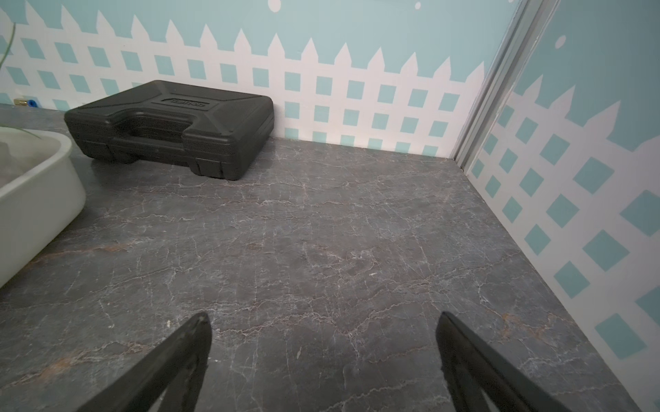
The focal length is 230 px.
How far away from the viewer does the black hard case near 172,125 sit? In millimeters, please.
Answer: 325 mm.
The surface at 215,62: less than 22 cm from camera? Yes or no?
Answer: No.
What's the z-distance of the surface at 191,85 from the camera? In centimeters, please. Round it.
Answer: 43 cm.
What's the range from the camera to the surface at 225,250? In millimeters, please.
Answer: 246 mm.
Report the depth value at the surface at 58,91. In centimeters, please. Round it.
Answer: 47 cm.
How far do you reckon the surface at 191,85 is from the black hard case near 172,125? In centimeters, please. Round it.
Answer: 15 cm.
